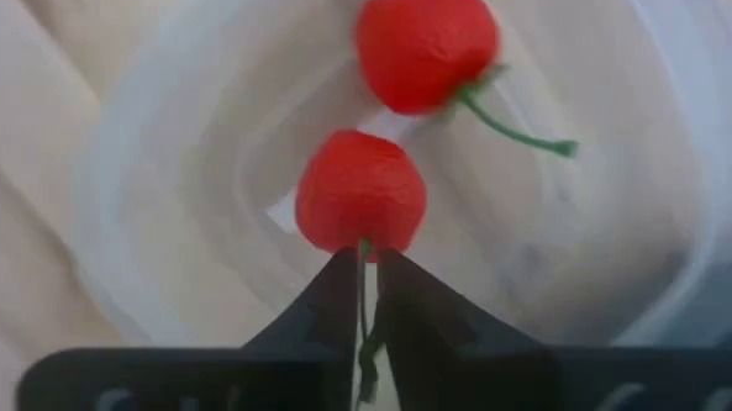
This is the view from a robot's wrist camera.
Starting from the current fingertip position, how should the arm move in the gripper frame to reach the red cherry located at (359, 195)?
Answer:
The red cherry located at (359, 195) is 4mm left, 18mm up and 0mm forward.
